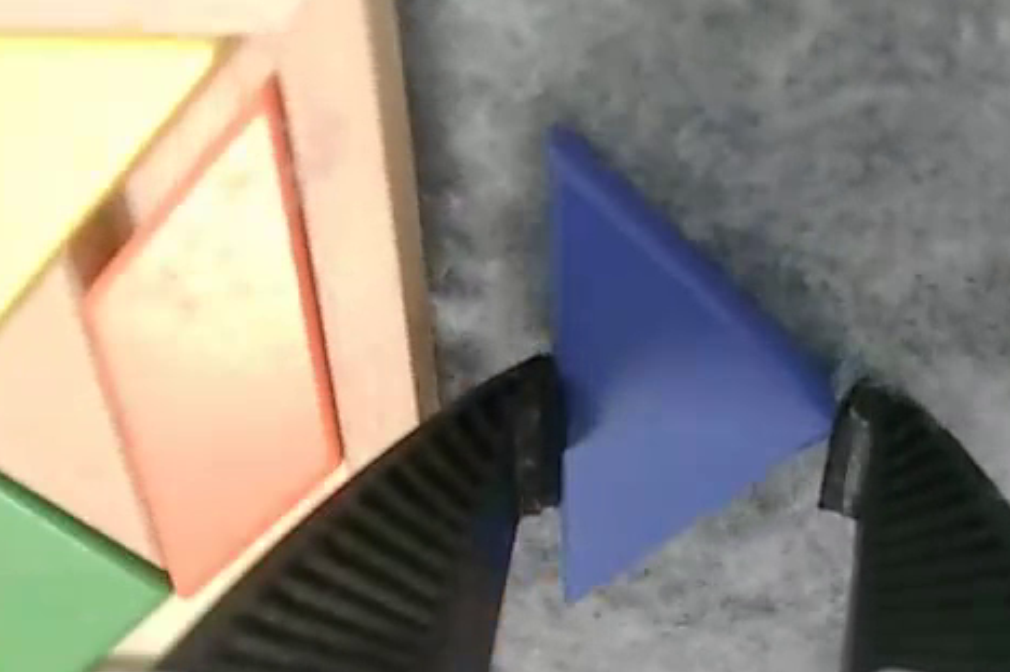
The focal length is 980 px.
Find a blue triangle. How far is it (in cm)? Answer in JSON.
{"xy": [693, 392], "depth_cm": 11.2}
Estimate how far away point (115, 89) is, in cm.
9.9
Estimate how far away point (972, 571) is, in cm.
9.0
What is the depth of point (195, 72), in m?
0.097
